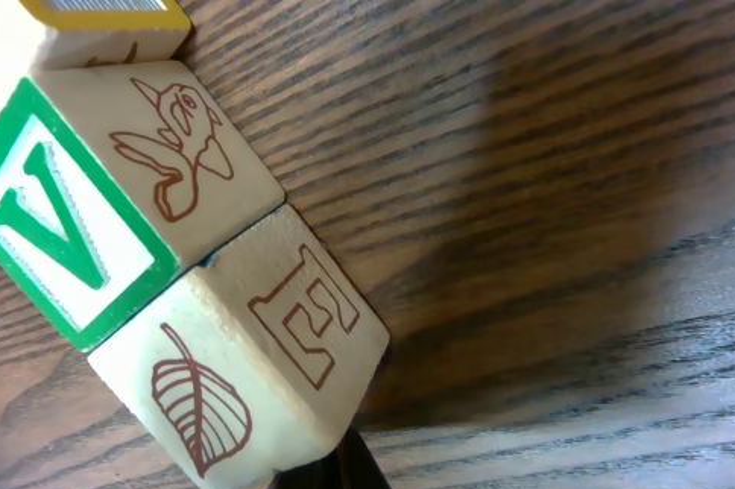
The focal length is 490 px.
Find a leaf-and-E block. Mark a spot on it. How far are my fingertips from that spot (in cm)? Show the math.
Where the fingertips would meet: at (325, 452), depth ~ 9.5 cm
Leaf-and-E block: at (249, 365), depth ~ 6.4 cm
Forward = object depth - fingertip depth = 6.4 - 9.5 = -3.1 cm
Right of the fingertips ~ -1.0 cm
Down from the fingertips ~ -2.3 cm
Distance = sqrt(forward**2 + right**2 + down**2) = sqrt((-3.1)**2 + (-1.0)**2 + (-2.3)**2) = 4.0 cm
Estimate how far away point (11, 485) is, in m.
0.175
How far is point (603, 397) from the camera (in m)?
0.081
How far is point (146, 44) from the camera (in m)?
0.072
